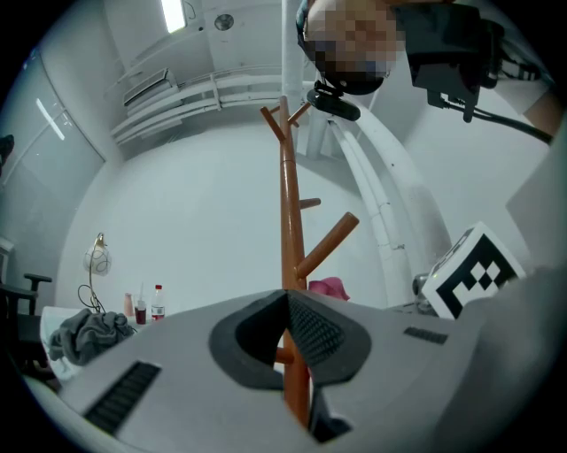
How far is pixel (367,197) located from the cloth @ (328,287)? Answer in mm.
The distance is about 430 mm.

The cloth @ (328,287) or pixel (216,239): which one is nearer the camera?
That would be the cloth @ (328,287).

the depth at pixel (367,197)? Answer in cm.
Its depth is about 44.5 cm.

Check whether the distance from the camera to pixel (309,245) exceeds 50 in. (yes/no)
No.

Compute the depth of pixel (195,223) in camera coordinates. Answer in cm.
Around 65.4 cm.

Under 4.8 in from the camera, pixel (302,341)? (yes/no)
Yes.

